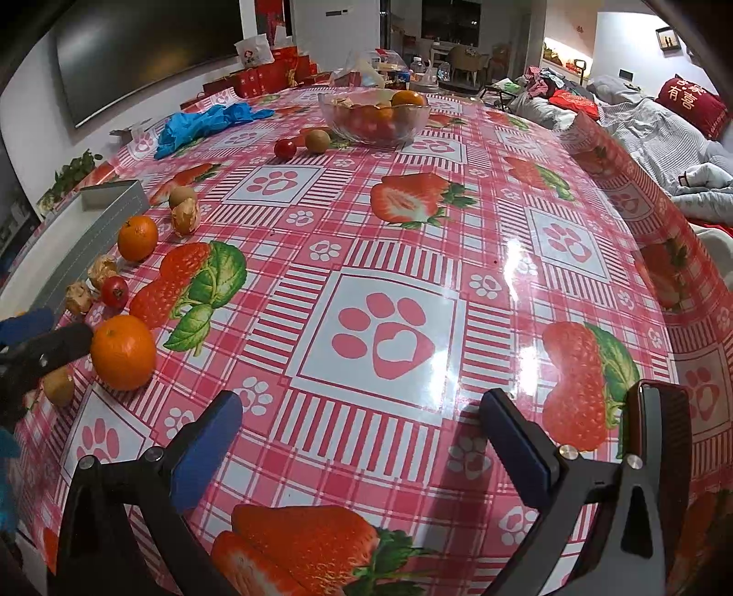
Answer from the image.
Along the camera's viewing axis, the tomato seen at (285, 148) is 0.237 m out.
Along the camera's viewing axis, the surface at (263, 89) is 1.571 m out.
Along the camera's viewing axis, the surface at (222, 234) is 0.181 m out.
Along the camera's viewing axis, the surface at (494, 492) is 0.088 m out.
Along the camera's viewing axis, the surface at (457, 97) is 0.506 m out.
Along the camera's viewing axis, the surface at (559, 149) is 0.315 m out.
